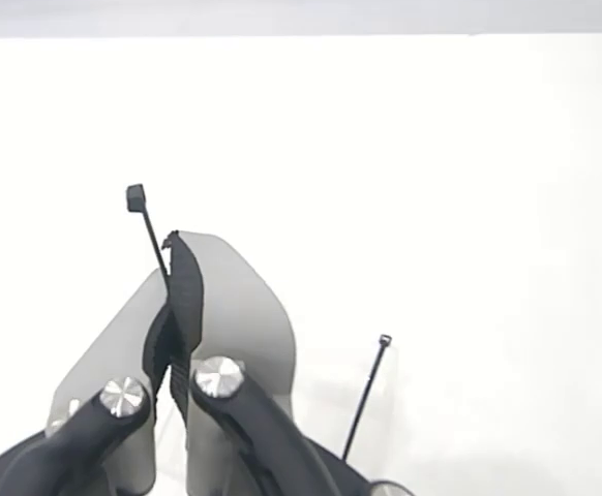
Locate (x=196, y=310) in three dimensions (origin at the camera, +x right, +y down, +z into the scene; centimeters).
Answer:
(-2.3, 1.4, 9.6)

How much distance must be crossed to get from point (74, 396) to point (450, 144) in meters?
0.292

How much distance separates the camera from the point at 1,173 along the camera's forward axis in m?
0.407

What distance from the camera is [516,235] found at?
0.913 ft

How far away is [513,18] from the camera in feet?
4.244

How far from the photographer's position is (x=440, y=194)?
30.3cm

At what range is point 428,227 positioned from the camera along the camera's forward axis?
0.293 meters

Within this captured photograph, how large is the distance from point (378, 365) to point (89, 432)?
0.190 meters

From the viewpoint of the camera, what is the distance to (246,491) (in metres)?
0.079

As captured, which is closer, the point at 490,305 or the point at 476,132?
the point at 490,305

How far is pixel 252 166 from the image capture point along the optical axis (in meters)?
0.349

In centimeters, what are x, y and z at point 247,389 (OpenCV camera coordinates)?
(-1.0, 2.5, 8.0)

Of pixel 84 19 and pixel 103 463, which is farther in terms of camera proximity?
pixel 84 19

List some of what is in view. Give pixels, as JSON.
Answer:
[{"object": "zip tie", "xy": [144, 219]}]

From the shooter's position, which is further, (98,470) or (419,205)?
(419,205)

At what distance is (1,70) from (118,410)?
1.940 feet

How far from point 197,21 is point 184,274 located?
1.736 m

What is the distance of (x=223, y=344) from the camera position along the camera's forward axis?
0.091 m
